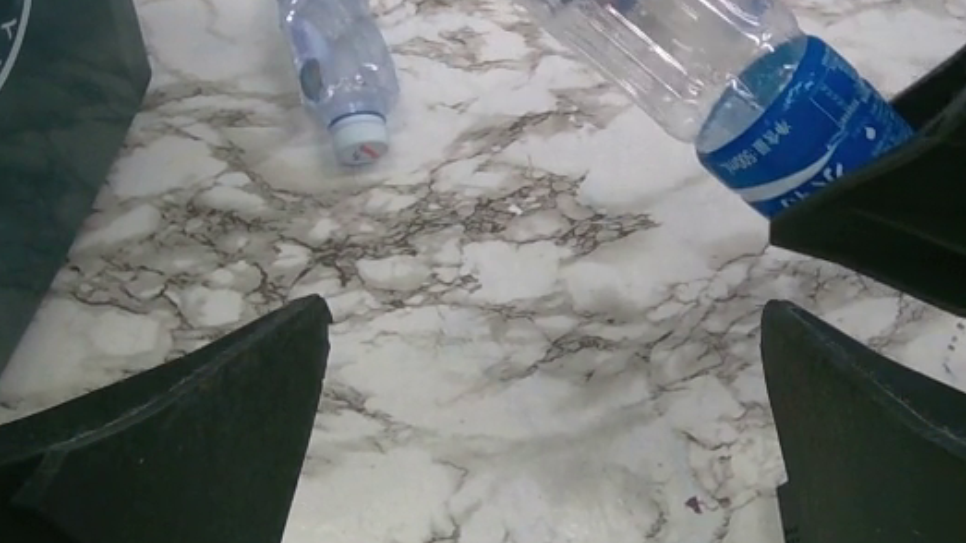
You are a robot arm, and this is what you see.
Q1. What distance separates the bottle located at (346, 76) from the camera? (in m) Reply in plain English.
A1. Estimated at 0.432 meters.

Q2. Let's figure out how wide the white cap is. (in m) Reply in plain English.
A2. 0.030 meters wide.

